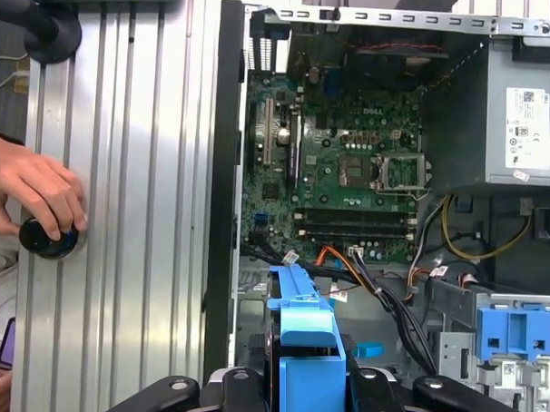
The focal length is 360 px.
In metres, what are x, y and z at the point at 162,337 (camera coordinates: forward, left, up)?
(0.485, 0.152, -0.179)

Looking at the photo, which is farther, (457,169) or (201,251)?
(201,251)

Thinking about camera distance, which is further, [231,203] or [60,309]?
[60,309]

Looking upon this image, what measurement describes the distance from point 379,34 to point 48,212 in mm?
408

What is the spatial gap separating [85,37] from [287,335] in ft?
1.79

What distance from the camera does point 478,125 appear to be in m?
0.36

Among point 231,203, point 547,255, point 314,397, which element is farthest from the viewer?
point 547,255

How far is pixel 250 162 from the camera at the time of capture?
18.76 inches

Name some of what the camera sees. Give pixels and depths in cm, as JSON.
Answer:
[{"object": "black knob", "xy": [49, 239], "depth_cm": 43.4}]

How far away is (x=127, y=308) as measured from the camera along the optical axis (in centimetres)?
48.6

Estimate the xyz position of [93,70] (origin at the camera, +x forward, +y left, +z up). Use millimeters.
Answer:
(500, 252, 189)

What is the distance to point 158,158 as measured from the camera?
0.50 m

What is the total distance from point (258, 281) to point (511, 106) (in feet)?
0.98

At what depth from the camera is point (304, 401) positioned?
11.1 centimetres

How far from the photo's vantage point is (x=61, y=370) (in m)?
0.48

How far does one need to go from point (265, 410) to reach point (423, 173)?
42.7cm

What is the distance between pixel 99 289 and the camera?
48.6cm

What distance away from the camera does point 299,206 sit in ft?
1.56
